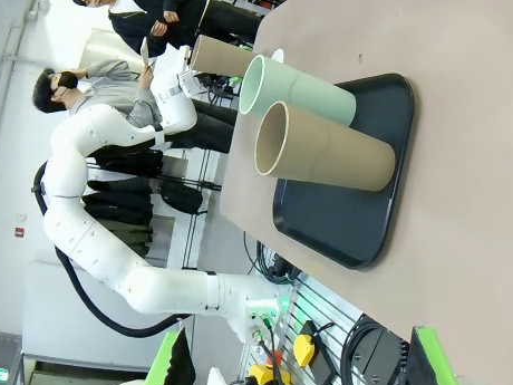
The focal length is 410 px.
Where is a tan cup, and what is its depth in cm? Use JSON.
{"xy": [303, 146], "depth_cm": 42.3}
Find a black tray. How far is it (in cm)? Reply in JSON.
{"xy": [338, 221], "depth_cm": 59.0}
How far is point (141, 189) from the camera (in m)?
3.950
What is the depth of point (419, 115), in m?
0.462
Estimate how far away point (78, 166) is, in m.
0.898
